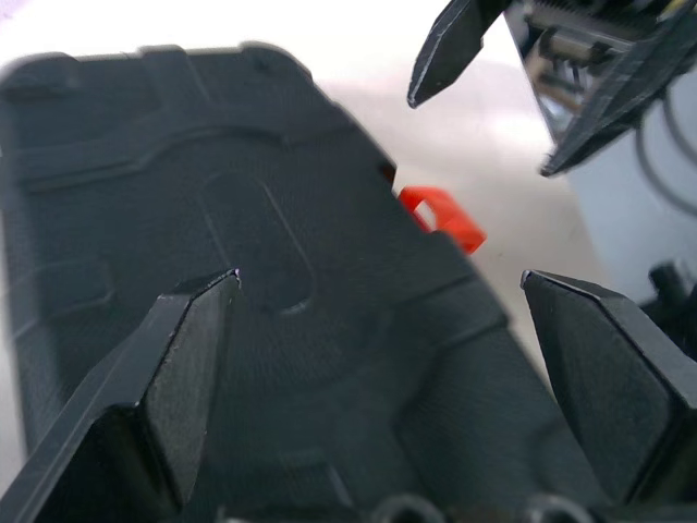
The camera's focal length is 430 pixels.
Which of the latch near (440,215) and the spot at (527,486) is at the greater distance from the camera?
latch near (440,215)
